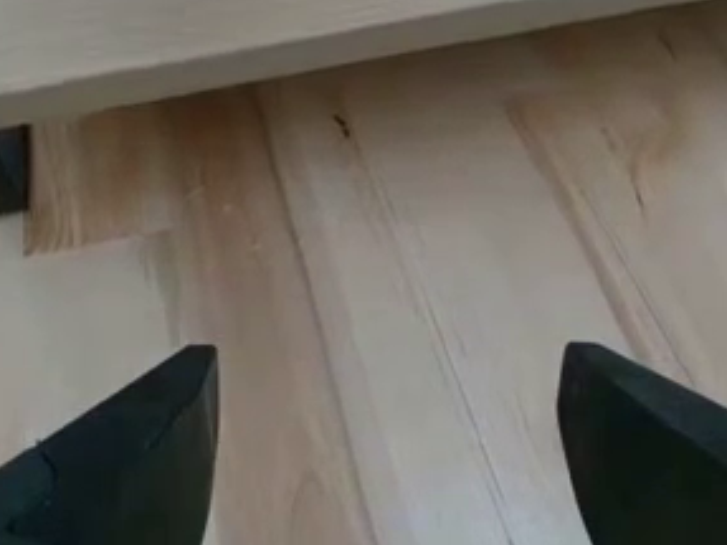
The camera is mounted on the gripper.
Is pixel [621, 186] at a shallower depth than pixel [348, 518]?

No.

Is pixel [330, 470] at a shallower depth than pixel [545, 282]?

Yes.

Judging from the image, how far is pixel [348, 518] from pixel [621, 186]? Round it.

Approximately 5 inches.

What distance separates pixel [464, 353] from pixel [330, 470]? Round it.

Estimated: 2 inches.

What is the depth value of pixel [464, 353]? Round it.

Around 9 inches.

For this image, is pixel [685, 315] less than 5.3 inches away from the camera?

No.

